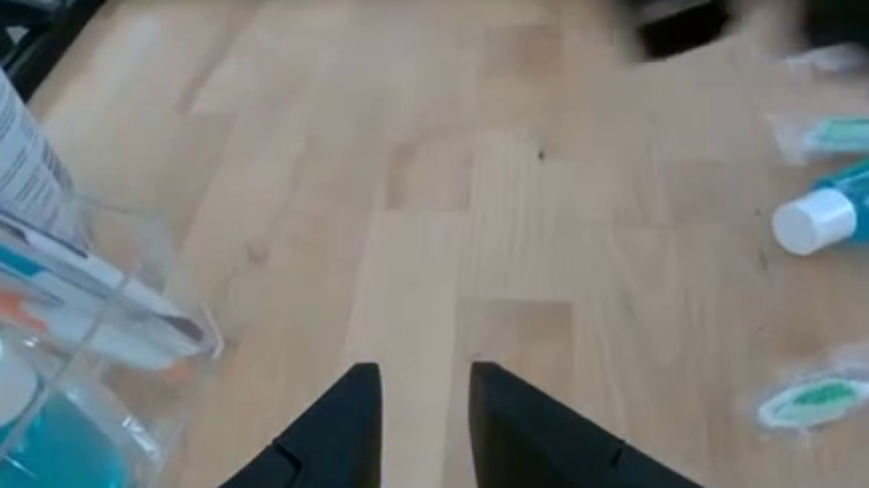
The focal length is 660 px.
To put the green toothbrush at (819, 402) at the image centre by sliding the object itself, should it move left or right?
left
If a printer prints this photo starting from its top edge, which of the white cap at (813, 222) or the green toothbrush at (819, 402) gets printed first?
the white cap
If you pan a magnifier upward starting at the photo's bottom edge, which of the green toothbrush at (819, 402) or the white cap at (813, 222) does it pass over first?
the green toothbrush
